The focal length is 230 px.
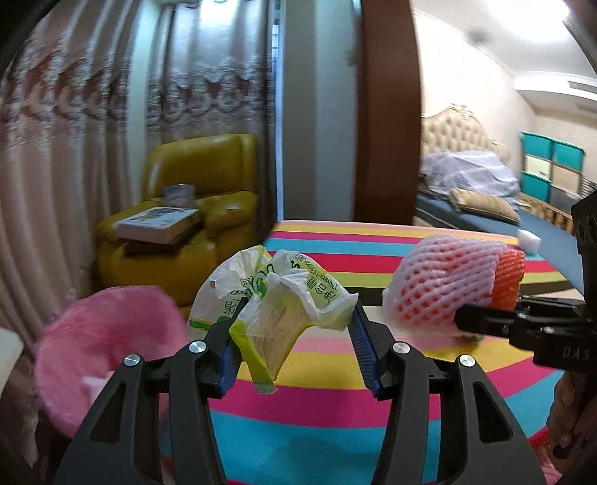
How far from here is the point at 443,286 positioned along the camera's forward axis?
0.443 ft

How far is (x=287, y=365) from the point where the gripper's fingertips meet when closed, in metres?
0.119

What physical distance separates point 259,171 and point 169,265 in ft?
3.384

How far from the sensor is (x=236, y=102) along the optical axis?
1.432m

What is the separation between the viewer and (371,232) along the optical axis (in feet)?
1.725

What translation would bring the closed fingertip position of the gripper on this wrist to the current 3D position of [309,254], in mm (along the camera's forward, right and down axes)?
(301, 15, -21)

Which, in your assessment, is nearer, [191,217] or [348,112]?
[191,217]

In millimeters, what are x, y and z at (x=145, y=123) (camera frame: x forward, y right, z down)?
(1278, -1205, -956)

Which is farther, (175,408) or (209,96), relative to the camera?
(209,96)

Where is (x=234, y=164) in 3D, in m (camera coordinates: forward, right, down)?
(1.358, -0.429, -0.526)

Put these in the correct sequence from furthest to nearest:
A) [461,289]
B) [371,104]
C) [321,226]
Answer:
[371,104] → [321,226] → [461,289]

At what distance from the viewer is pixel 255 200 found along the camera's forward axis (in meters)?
1.184

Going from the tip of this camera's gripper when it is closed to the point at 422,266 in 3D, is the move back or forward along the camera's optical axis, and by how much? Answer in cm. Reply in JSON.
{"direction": "forward", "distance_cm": 2.3}

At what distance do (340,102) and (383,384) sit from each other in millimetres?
1622

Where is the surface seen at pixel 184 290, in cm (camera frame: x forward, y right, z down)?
(86.7, -49.1, 18.3)

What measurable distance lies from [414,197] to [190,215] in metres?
1.044

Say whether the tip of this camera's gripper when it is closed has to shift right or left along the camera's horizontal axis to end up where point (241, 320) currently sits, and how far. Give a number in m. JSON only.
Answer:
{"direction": "left", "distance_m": 0.024}

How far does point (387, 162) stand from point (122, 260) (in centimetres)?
119.5

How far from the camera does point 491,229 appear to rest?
0.950 meters

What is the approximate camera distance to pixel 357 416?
15.5cm

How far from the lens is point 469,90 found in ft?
5.160

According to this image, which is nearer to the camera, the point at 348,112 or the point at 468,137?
the point at 348,112

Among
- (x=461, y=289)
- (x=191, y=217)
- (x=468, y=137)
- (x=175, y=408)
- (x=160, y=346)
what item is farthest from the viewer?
(x=468, y=137)

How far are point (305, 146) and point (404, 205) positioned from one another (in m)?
0.880

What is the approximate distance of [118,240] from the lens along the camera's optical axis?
85.2cm

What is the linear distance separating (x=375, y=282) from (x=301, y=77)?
1483 mm

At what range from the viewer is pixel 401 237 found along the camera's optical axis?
1.634ft
